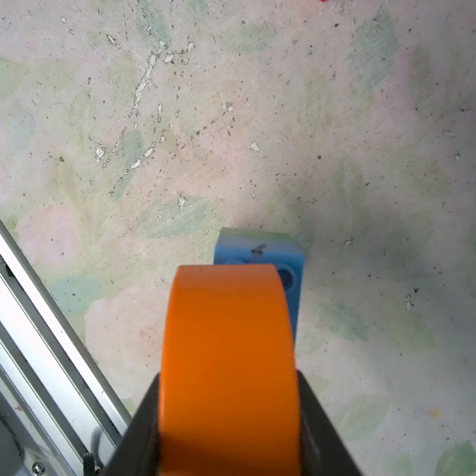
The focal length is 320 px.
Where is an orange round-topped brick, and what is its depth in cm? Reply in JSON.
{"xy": [227, 416], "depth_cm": 7.0}
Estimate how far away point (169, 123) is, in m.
0.223
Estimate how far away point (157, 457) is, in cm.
7.1
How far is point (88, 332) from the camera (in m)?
0.240
